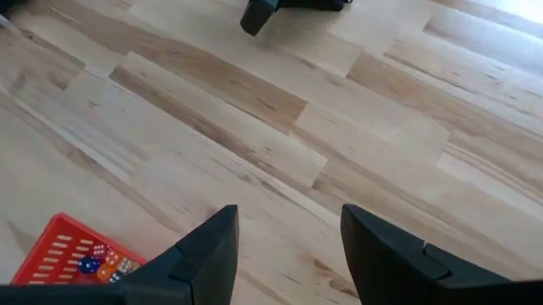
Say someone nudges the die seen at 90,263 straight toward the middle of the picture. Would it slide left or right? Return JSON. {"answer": "right"}
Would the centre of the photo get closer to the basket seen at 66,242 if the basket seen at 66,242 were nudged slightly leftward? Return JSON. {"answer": "no"}
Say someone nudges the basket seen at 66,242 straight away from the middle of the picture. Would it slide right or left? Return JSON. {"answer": "left"}
